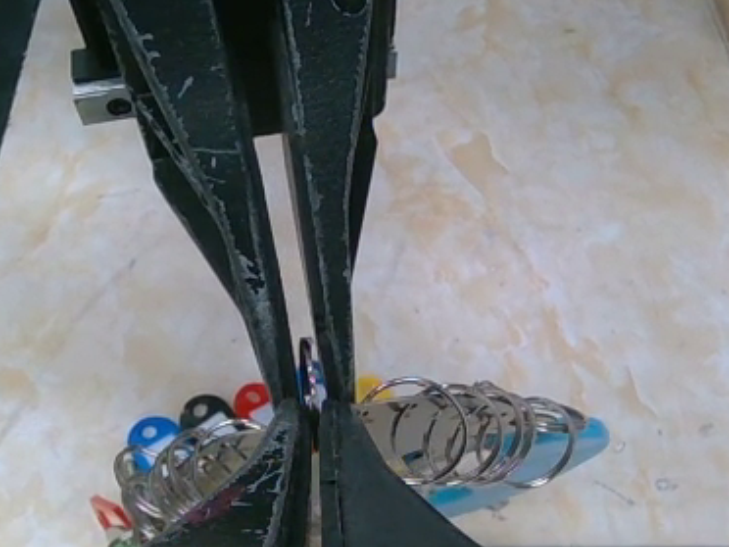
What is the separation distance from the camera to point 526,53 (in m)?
0.474

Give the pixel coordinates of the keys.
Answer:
(171, 432)

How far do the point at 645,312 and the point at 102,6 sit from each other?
0.320m

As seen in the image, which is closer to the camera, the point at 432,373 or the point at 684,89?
the point at 432,373

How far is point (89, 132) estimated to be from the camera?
1.264 ft

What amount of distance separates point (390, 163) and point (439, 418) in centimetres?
26.1

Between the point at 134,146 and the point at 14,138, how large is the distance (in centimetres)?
5.8

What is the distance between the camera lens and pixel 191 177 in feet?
0.457

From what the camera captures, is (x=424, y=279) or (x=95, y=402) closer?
(x=95, y=402)

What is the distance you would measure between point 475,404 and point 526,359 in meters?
0.200

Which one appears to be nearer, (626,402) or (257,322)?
(257,322)

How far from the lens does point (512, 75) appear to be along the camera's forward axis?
0.461 meters

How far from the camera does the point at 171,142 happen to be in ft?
0.466

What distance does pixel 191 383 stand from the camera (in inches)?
12.72

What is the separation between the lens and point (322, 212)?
0.142m

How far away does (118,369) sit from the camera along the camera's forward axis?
0.321 meters

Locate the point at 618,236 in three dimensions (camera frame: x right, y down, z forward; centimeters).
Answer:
(13.3, -1.9, 40.8)

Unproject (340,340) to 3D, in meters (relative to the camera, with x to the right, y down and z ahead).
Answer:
(-0.005, 0.013, 0.146)
